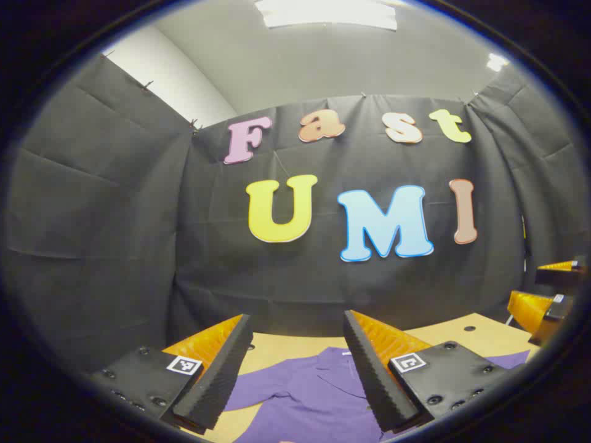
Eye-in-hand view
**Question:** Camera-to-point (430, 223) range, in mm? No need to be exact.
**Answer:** 714 mm.

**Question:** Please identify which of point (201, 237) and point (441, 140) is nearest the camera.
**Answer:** Point (441, 140).

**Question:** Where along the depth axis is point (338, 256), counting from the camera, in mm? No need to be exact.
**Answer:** 830 mm.

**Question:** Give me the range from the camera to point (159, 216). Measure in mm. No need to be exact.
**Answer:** 1041 mm.

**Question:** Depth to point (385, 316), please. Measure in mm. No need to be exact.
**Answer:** 694 mm.

